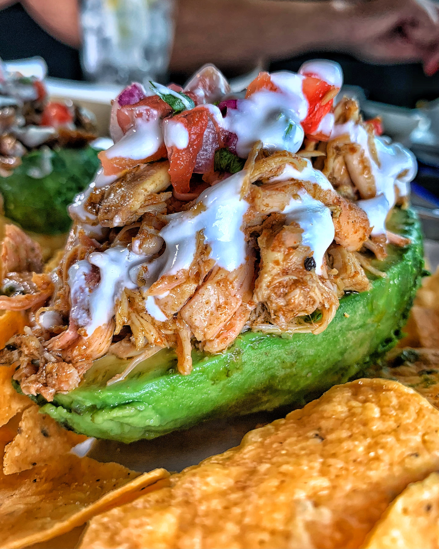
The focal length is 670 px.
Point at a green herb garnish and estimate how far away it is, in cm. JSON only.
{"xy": [172, 98], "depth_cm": 17.4}
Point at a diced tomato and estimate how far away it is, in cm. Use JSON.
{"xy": [195, 147], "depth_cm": 16.7}
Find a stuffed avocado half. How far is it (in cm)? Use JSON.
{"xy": [249, 363], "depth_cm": 17.2}
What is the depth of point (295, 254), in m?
0.16
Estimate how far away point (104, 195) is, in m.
0.17
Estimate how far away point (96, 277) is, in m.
0.17
